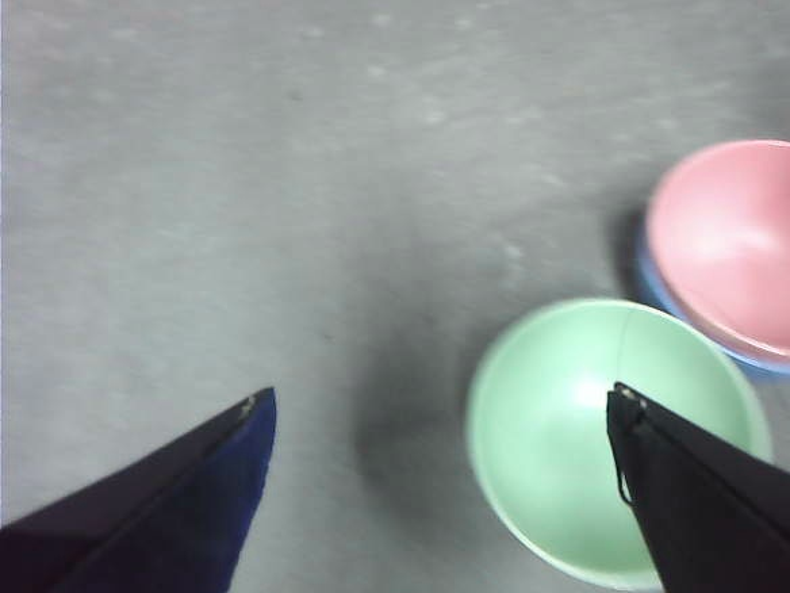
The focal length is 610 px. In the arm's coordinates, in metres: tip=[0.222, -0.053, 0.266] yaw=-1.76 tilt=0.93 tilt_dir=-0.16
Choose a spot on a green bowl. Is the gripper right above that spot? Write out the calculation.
Green bowl: pixel (536, 421)
Going straight down, the gripper lands at: (463, 577)
Gap right in the picture ≈ 0.047 m
Gap up in the picture ≈ 0.084 m
Picture right, in the arm's axes = (cos(yaw), sin(yaw)) = (cos(-1.76), sin(-1.76)) = (-0.188, -0.982)
Picture up, in the arm's axes = (-sin(yaw), cos(yaw)) = (0.982, -0.188)
Move = gap right * picture right + gap up * picture up = 0.047 * (-0.188, -0.982) + 0.084 * (0.982, -0.188) = (0.074, -0.062) m
Goal = tip + move = (0.222, -0.053) + (0.074, -0.062) = (0.296, -0.115) m
Length of the move = sqrt(0.074^2 + (-0.062)^2) = 0.097 m
Lined up (within 0.02 m)? 0.097 >= 0.02, so no
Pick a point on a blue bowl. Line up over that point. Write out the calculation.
Blue bowl: pixel (663, 299)
Going straight down, the gripper lands at: (463, 577)
Gap right in the picture ≈ 0.124 m
Gap up in the picture ≈ 0.141 m
Picture right, in the arm's axes = (cos(yaw), sin(yaw)) = (cos(-1.76), sin(-1.76)) = (-0.188, -0.982)
Picture up, in the arm's axes = (-sin(yaw), cos(yaw)) = (0.982, -0.188)
Move = gap right * picture right + gap up * picture up = 0.124 * (-0.188, -0.982) + 0.141 * (0.982, -0.188) = (0.115, -0.148) m
Goal = tip + move = (0.222, -0.053) + (0.115, -0.148) = (0.337, -0.201) m
Length of the move = sqrt(0.115^2 + (-0.148)^2) = 0.187 m
Already lined up (within 0.02 m)? 0.187 >= 0.02, so no
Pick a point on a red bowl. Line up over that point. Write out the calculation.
Red bowl: pixel (755, 222)
Going straight down, the gripper lands at: (463, 577)
Gap right in the picture ≈ 0.205 m
Gap up in the picture ≈ 0.213 m
Picture right, in the arm's axes = (cos(yaw), sin(yaw)) = (cos(-1.76), sin(-1.76)) = (-0.188, -0.982)
Picture up, in the arm's axes = (-sin(yaw), cos(yaw)) = (0.982, -0.188)
Move = gap right * picture right + gap up * picture up = 0.205 * (-0.188, -0.982) + 0.213 * (0.982, -0.188) = (0.171, -0.241) m
Goal = tip + move = (0.222, -0.053) + (0.171, -0.241) = (0.393, -0.294) m
Length of the move = sqrt(0.171^2 + (-0.241)^2) = 0.296 m
Already lined up (within 0.02 m)? 0.296 >= 0.02, so no
